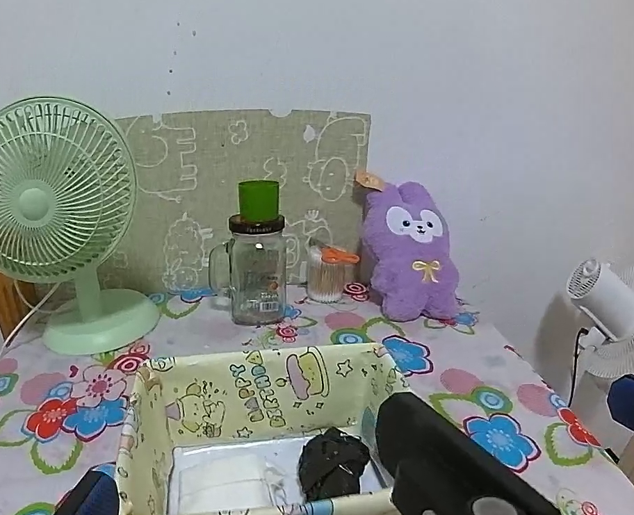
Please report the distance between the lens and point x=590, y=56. ~68.1cm
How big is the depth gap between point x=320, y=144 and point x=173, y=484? ~37.1cm
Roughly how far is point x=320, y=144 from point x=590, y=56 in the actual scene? ~61.3cm
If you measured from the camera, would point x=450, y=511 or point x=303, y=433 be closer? point x=450, y=511
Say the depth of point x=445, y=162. ~70.4cm
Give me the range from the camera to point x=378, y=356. ~33.4cm
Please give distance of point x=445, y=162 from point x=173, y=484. ~63.4cm
